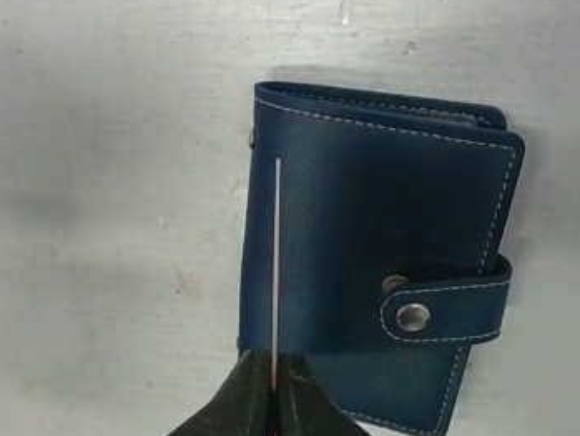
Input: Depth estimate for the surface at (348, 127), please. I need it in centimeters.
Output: 18.4
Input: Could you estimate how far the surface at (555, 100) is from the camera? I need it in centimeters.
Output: 18.3
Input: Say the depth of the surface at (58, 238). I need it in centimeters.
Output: 24.7
